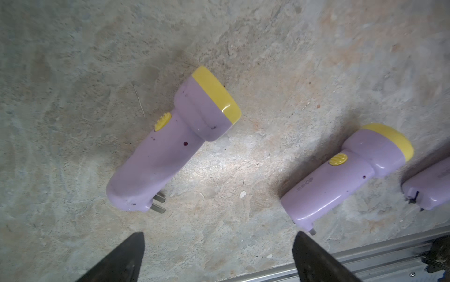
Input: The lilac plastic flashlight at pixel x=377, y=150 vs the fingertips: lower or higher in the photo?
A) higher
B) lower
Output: A) higher
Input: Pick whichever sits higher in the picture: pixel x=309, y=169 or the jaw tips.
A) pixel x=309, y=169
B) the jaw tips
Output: A) pixel x=309, y=169
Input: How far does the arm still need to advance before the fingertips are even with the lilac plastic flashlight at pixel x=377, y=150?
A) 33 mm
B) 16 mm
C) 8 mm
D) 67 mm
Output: D) 67 mm
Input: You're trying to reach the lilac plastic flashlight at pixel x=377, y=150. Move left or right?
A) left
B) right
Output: B) right
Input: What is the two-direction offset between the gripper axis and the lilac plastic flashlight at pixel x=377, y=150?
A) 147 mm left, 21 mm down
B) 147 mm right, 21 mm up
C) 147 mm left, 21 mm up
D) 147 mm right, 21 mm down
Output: B) 147 mm right, 21 mm up
